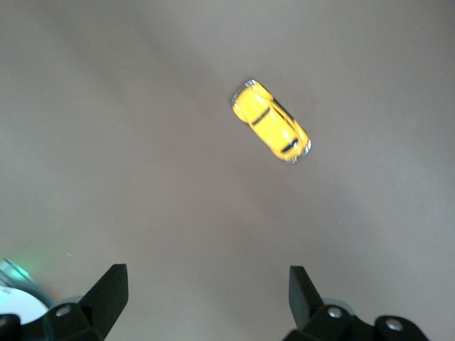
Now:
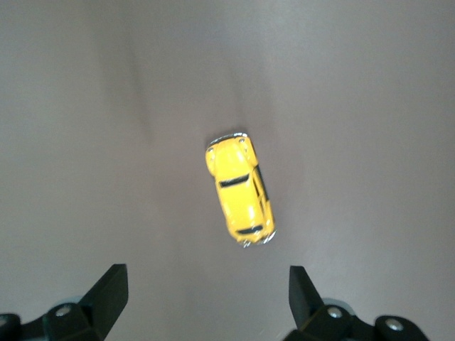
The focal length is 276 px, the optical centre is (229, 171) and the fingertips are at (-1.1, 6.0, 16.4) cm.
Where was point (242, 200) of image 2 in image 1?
[274, 127]
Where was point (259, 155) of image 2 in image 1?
[270, 90]
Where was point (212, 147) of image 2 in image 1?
[235, 102]
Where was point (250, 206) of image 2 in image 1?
[282, 129]
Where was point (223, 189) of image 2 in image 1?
[256, 126]
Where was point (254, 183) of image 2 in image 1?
[276, 111]
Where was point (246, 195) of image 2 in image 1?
[275, 122]
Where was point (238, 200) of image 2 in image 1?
[271, 129]
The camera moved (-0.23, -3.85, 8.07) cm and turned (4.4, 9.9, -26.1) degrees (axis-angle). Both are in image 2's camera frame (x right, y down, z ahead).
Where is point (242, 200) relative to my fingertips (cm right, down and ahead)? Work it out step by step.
In image 1: (274, 127)
Lens distortion: small
Corrected for the turn = (274, 127) rotated by (-4.4, -9.9, 26.1) degrees = (237, 162)
Parallax in y = 162 - 200 = -38 px
Pixels from centre = 162 - 171 = -9 px
Depth = (focal length * move down - pixels from centre * move ahead) / parallax = (276 * (-3.85) - (-9) * 8.07) / (-38) = (-1062.6 - (-72.63)) / (-38) = -989.97 / (-38) = 26.1 cm
Right of the camera = (x - centre x) * depth / focal length = (242 - 229) * 26.1 / 276 = 1.2 cm
Down from the camera = (y - centre y) * depth / focal length = (200 - 171) * 26.1 / 276 = 2.7 cm
From the fingertips = (right, down, depth) - fingertips = (1.2, 2.7, 26.1) - (-1.1, 6.0, 16.4) = (2.3, -3.3, 9.7) cm
Between the fingers? no
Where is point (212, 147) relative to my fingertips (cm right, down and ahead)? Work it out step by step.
In image 1: (235, 102)
Lens distortion: small
Corrected for the turn = (235, 102) rotated by (-4.4, -9.9, 26.1) degrees = (214, 122)
Parallax in y = 122 - 147 = -25 px
Pixels from centre = 122 - 171 = -49 px
Depth = (focal length * move down - pixels from centre * move ahead) / parallax = (276 * (-3.85) - (-49) * 8.07) / (-25) = (-1062.6 - (-395.43)) / (-25) = -667.17 / (-25) = 26.7 cm
Right of the camera = (x - centre x) * depth / focal length = (212 - 229) * 26.7 / 276 = -1.6 cm
Down from the camera = (y - centre y) * depth / focal length = (147 - 171) * 26.7 / 276 = -2.3 cm
From the fingertips = (right, down, depth) - fingertips = (-1.6, -2.3, 26.7) - (-1.1, 6.0, 16.4) = (-0.5, -8.3, 10.3) cm
Between the fingers? no
